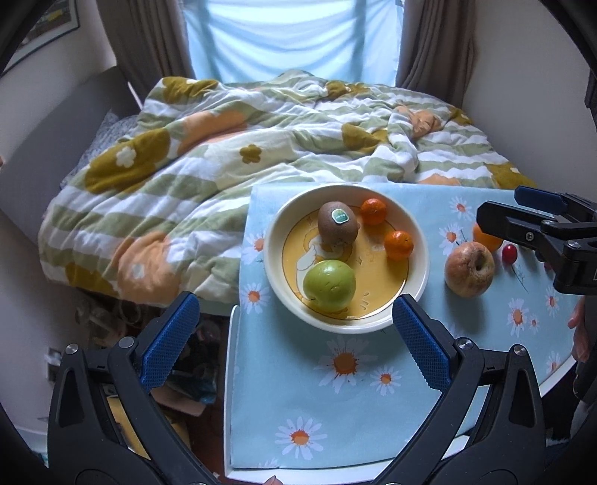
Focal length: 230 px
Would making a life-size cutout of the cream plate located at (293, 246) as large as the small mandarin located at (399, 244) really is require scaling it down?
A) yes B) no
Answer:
A
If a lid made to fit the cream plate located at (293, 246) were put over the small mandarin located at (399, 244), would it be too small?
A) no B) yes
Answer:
A
